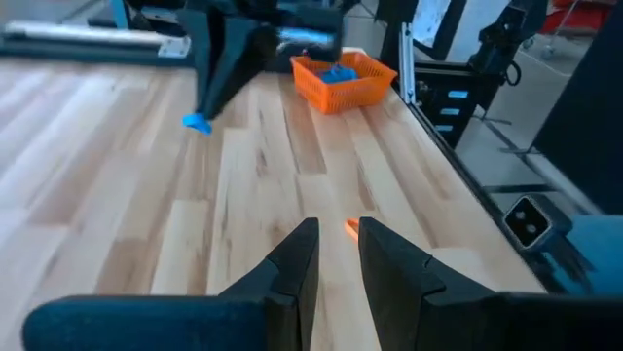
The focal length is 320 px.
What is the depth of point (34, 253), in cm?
26.6
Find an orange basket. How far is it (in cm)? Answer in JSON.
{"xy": [334, 97], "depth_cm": 49.3}
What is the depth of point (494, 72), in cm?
68.9
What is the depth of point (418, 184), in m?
0.40
